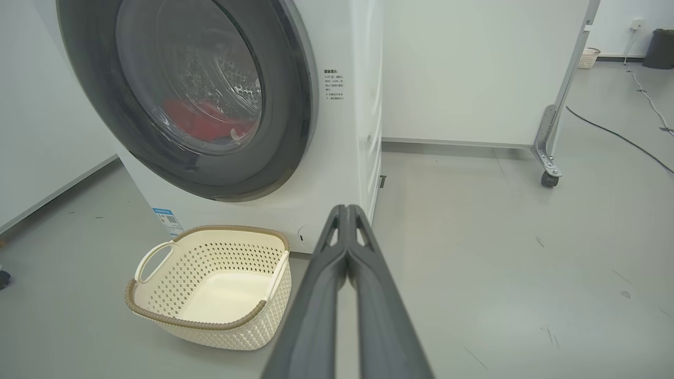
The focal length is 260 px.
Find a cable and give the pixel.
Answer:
(626, 140)

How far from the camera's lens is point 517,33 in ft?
2.396

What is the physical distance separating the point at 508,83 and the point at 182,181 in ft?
3.218

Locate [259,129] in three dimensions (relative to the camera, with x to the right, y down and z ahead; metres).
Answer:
(-0.137, -0.144, 0.467)

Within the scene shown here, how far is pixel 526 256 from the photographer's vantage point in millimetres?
621

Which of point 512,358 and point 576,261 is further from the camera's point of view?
point 576,261

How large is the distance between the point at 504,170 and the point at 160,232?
121.2 centimetres

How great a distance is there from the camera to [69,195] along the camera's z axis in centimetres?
110.0

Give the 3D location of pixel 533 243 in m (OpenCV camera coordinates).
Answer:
(0.507, 0.088, 0.651)

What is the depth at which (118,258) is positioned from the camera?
29.60 inches

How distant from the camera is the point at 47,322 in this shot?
58.5 cm

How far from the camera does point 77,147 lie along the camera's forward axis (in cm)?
103.5

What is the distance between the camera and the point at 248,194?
524 mm

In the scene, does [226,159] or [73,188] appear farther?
[73,188]

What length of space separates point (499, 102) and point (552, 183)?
0.315 metres

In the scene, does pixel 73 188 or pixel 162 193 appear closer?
pixel 162 193

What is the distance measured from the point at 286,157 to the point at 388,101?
2.084 ft

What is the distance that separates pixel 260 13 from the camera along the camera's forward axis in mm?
346
